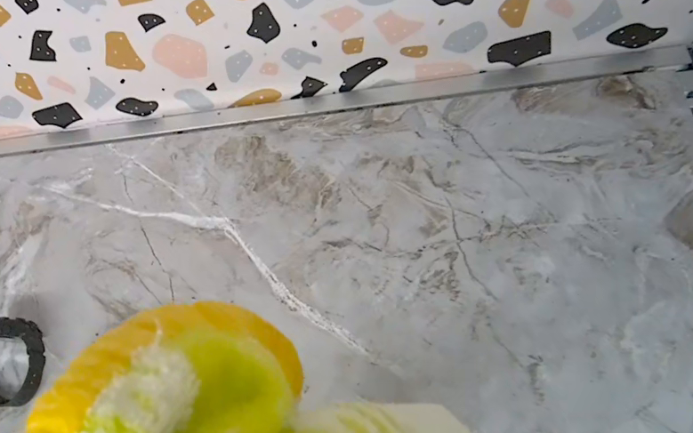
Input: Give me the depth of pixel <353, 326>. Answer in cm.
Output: 52.5 cm
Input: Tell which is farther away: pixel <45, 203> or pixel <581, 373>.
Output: pixel <45, 203>
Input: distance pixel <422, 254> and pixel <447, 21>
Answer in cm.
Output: 21.4 cm
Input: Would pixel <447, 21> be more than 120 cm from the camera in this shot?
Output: no
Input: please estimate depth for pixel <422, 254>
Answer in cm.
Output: 55.9 cm
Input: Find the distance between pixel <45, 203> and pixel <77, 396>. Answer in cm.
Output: 58.4 cm
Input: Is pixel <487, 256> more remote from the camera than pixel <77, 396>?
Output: yes
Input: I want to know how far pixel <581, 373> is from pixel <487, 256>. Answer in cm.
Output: 10.9 cm
